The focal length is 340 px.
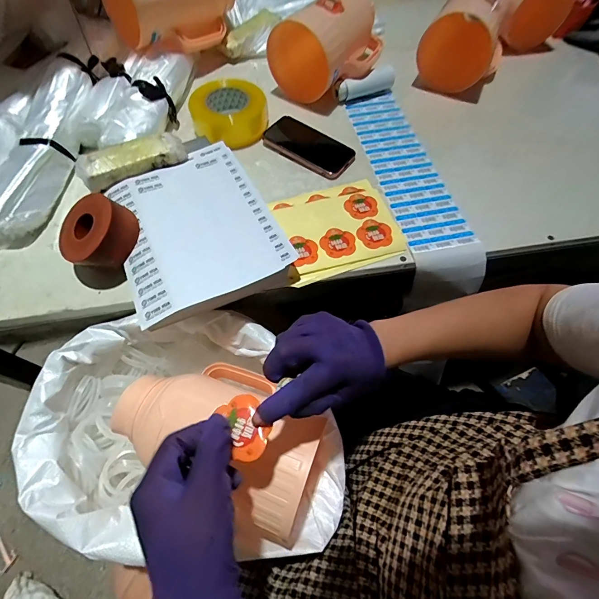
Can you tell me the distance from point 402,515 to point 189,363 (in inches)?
14.33

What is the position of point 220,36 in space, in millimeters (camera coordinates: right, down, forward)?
(-164, -541, 703)

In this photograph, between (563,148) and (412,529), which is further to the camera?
(563,148)

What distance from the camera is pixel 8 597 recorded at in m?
0.738

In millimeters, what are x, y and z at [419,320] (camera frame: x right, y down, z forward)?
(139, 24, 397)

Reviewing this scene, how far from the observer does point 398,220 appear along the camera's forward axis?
549mm

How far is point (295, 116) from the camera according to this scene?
2.117ft

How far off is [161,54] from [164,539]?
0.792 meters

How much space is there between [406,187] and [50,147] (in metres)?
0.585

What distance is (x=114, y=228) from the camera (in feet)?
1.476

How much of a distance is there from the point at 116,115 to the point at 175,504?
0.589 meters

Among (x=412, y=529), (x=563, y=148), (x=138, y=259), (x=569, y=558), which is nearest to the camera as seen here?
(x=569, y=558)

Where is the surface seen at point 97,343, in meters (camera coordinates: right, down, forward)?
(-0.282, 0.062, 0.476)

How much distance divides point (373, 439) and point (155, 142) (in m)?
0.563

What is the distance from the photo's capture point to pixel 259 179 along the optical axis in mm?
594

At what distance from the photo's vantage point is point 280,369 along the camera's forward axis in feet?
1.039

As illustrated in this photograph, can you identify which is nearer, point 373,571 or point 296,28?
point 373,571

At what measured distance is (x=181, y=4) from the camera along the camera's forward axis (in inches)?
25.11

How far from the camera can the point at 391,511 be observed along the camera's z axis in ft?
1.316

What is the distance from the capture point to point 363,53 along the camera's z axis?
0.731 meters

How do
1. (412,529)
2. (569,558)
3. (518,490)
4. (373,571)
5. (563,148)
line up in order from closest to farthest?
(569,558), (518,490), (412,529), (373,571), (563,148)

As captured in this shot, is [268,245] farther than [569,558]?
Yes

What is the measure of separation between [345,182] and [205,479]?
0.488 meters
